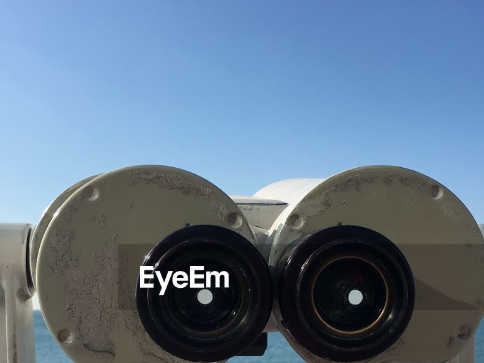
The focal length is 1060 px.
what is distance of the binocular lens at column 345, row 293 to the camera
[m]
Answer:
0.487 m
In three-dimensional space, how far apart are the binocular housing at column 261, row 273 and the binocular lens at column 345, row 293? [m]
Answer:
0.041 m
need distance the surface at column 74, row 236 to the surface at column 151, row 289
[m]
Answer:
0.053 m
